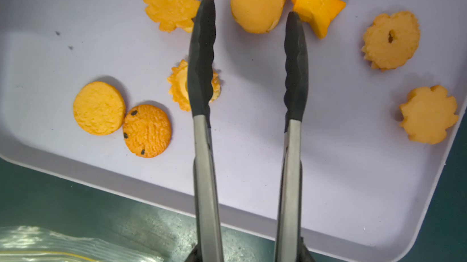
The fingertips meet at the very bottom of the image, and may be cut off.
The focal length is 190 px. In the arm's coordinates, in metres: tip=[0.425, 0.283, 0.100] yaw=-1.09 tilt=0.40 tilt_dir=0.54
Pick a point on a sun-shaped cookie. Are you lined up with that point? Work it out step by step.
Sun-shaped cookie: at (179, 86)
Going straight down, the gripper lands at: (250, 201)
Error right in the image ≈ -0.060 m
Error up in the image ≈ 0.095 m
Image right, in the arm's axes = (cos(yaw), sin(yaw)) = (cos(-1.09), sin(-1.09)) = (0.462, -0.887)
Image up, in the arm's axes = (-sin(yaw), cos(yaw)) = (0.887, 0.462)
Move = error right × image right + error up × image up = -0.060 × (0.462, -0.887) + 0.095 × (0.887, 0.462) = (0.057, 0.097) m
New position = tip + move = (0.425, 0.283) + (0.057, 0.097) = (0.482, 0.380) m
Distance to move = √(0.057² + 0.097²) = 0.113 m
Lined up (within 0.02 m)? 0.113 ≥ 0.02, so no
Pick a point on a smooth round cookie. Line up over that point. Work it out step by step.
Smooth round cookie: at (258, 9)
Going straight down, the gripper lands at: (250, 201)
Error right in the image ≈ 0.005 m
Error up in the image ≈ 0.145 m
Image right, in the arm's axes = (cos(yaw), sin(yaw)) = (cos(-1.09), sin(-1.09)) = (0.462, -0.887)
Image up, in the arm's axes = (-sin(yaw), cos(yaw)) = (0.887, 0.462)
Move = error right × image right + error up × image up = 0.005 × (0.462, -0.887) + 0.145 × (0.887, 0.462) = (0.131, 0.063) m
New position = tip + move = (0.425, 0.283) + (0.131, 0.063) = (0.556, 0.346) m
Distance to move = √(0.131² + 0.063²) = 0.145 m
Lined up to begin with (within 0.02 m)? 0.145 ≥ 0.02, so no
